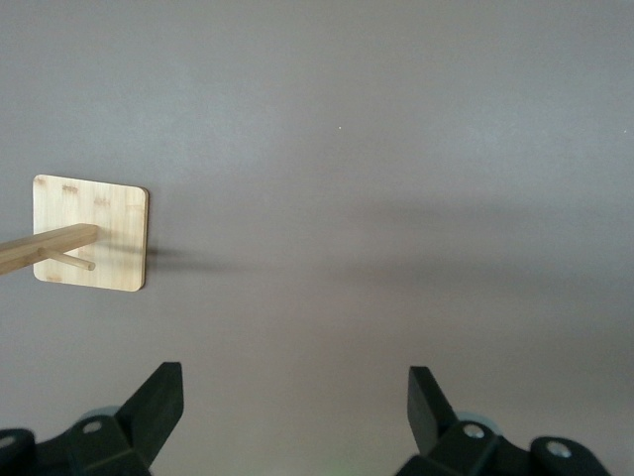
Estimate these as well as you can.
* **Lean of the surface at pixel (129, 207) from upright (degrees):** 89°
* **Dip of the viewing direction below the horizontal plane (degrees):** 80°
